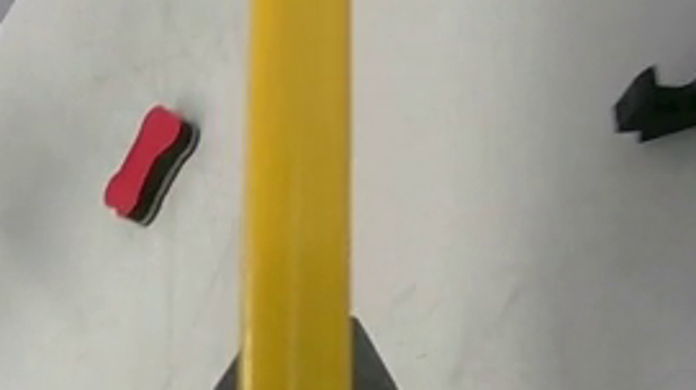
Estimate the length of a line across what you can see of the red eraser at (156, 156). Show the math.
Actual size ~ 7.1 cm
Opposite edges: (123, 217), (178, 116)
Size in pixels = sqrt((178 - 123)**2 + (217 - 116)**2) = 115 px
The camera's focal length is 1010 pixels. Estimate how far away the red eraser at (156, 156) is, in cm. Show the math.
Depth = focal length * actual size / size in pixels = 1010 * 7.1 / 115 = 62.4 cm
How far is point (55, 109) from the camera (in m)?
0.754
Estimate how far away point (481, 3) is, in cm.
50.7
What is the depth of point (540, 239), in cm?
43.5
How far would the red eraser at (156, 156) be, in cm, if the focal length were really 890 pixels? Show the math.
Depth = focal length * actual size / size in pixels = 890 * 7.1 / 115 = 54.9 cm
